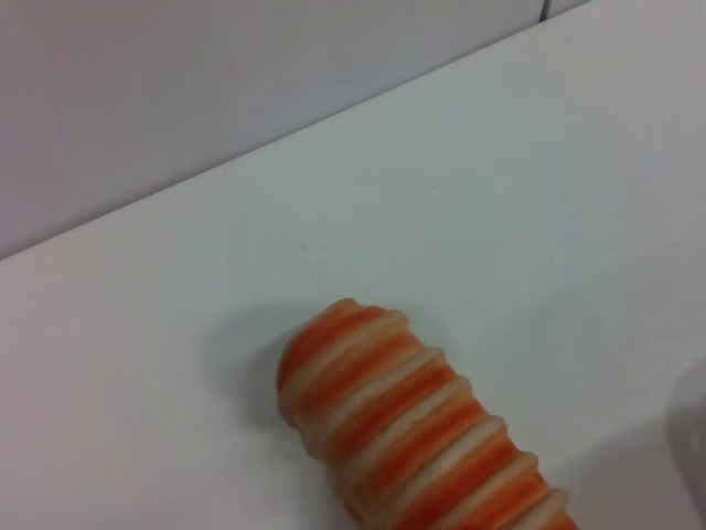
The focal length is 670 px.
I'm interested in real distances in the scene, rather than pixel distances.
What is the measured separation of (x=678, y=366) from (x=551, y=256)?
0.225 feet

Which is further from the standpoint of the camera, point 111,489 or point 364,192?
point 364,192

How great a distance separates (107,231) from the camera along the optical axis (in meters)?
0.324

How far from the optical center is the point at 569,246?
30.7 cm

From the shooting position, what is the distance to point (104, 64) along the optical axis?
26.4 cm

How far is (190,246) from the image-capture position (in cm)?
31.8

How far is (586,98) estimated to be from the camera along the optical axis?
1.131 feet

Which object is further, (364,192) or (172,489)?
(364,192)

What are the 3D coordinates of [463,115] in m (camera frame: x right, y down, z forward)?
(0.060, -0.078, 0.344)

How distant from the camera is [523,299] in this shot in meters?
0.296

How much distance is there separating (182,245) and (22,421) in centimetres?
10.1

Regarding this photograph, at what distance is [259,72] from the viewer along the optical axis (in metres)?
0.303

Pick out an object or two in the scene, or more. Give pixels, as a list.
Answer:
- bread (408, 432)

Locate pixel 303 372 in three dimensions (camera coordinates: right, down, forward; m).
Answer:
(-0.015, 0.039, 0.247)

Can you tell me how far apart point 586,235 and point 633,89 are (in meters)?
0.092

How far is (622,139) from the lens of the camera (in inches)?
13.08
